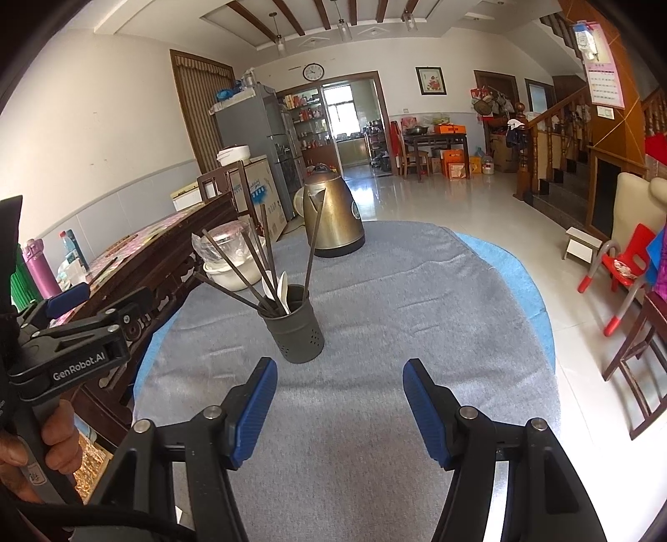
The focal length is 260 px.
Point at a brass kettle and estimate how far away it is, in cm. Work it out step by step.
Position in the image: (341, 236)
Opposite edges: (305, 222), (355, 203)
Size in the image = sqrt((355 - 305)**2 + (222 - 203)**2) = 53 px
Real size ~ 13.7 cm
Depth = focal length * real size / size in the image = 260 * 13.7 / 53 = 67.2 cm
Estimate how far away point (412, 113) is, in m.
3.481
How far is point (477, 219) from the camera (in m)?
2.070
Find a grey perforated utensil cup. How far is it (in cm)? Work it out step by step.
Position in the image: (297, 335)
Opposite edges: (273, 337), (314, 314)
Size in the image = sqrt((314 - 273)**2 + (337 - 314)**2) = 47 px
Real size ~ 6.9 cm
Depth = focal length * real size / size in the image = 260 * 6.9 / 47 = 38.2 cm
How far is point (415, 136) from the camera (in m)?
3.273
